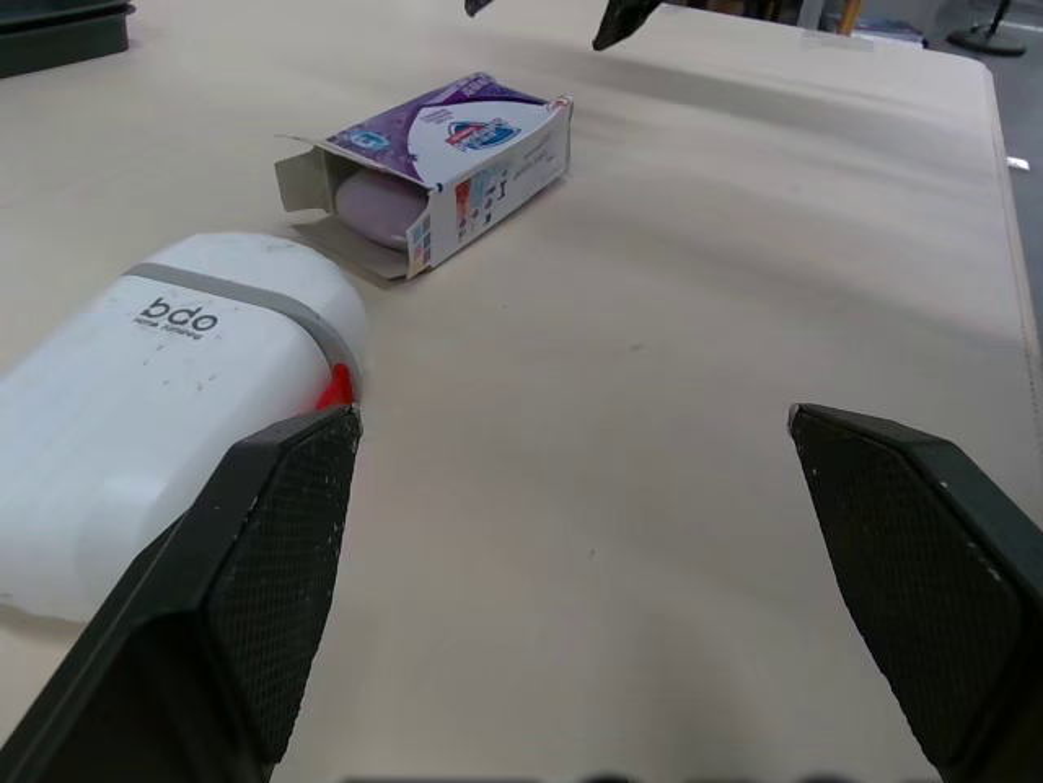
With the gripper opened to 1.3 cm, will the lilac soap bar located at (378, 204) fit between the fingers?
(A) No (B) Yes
A
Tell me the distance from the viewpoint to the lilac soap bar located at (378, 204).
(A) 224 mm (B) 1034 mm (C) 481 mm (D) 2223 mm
A
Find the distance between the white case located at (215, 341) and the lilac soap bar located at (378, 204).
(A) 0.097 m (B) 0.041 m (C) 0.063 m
A
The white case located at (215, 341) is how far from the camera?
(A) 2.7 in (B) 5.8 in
B
